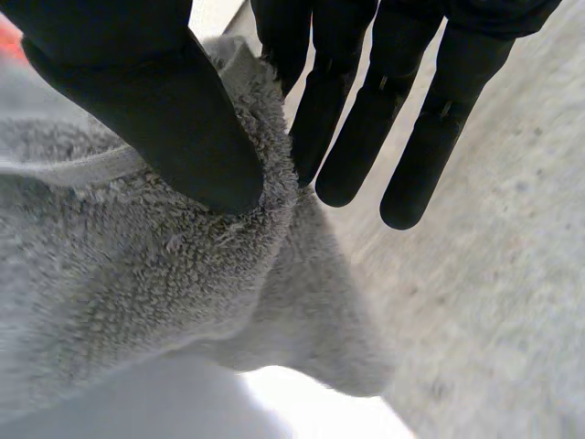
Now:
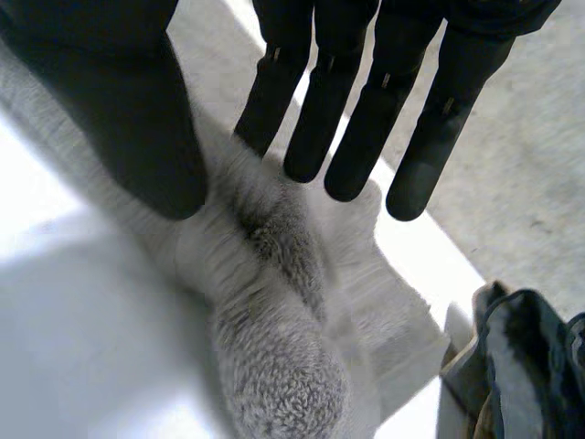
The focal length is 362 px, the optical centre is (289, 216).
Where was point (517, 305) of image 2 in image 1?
out of view
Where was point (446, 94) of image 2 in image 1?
on the gripper
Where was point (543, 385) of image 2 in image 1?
out of view
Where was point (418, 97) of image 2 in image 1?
[427, 351]
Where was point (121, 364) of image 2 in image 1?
out of view
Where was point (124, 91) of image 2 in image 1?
on the gripper
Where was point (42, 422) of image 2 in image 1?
out of view
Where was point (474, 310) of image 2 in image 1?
out of view
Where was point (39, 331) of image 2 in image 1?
out of view
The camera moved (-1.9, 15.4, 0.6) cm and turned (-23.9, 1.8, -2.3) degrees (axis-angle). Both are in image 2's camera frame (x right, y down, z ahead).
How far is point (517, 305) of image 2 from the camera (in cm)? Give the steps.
In image 1: out of view, so can't triangulate
Depth ≈ 25.6 cm
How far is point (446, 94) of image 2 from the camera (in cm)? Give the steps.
In image 1: it moves with the camera, so can't triangulate
Depth ≈ 11.7 cm
